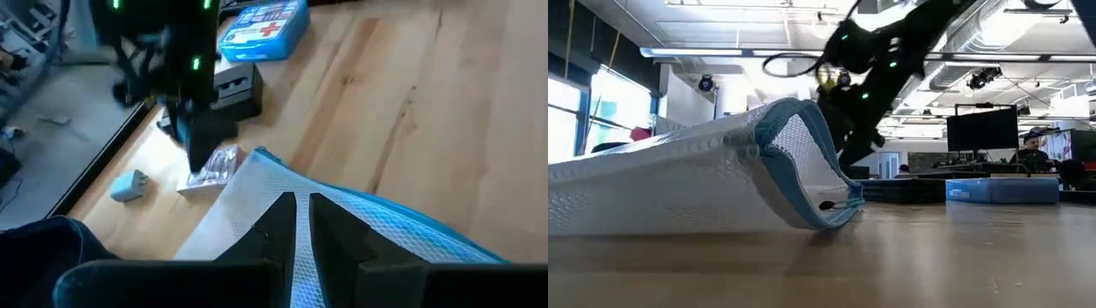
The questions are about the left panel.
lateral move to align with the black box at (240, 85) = 2.7 inches to the left
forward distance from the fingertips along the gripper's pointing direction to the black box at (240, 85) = 14.4 inches
